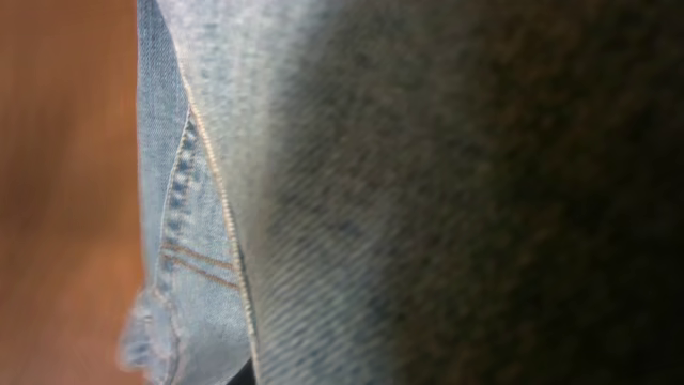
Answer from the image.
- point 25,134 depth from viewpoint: 0.332 m
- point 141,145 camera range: 0.263 m
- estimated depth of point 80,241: 0.310 m
